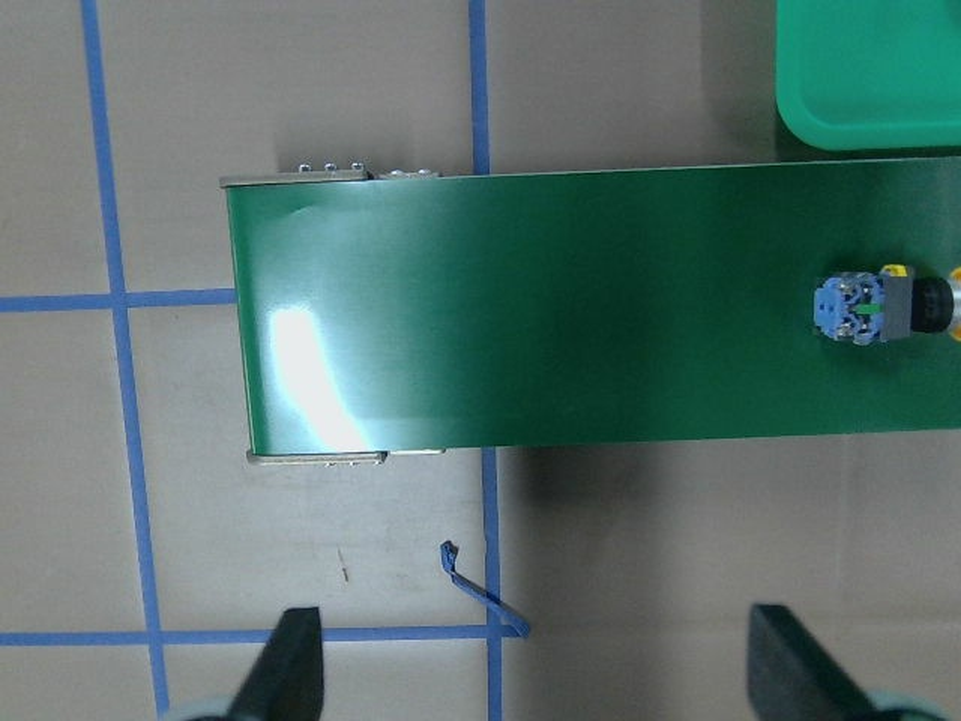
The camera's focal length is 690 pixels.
Question: how much to move the arm left or right and up or down so it lines up with the green tray near (868, 68)
A. left by 225 mm and down by 210 mm
B. left by 225 mm and up by 210 mm
C. right by 225 mm and up by 210 mm
D. right by 225 mm and down by 210 mm
Answer: C. right by 225 mm and up by 210 mm

Question: What's the remaining forward stroke to the green tray near (868, 68)?
A. 289 mm
B. 528 mm
Answer: A. 289 mm

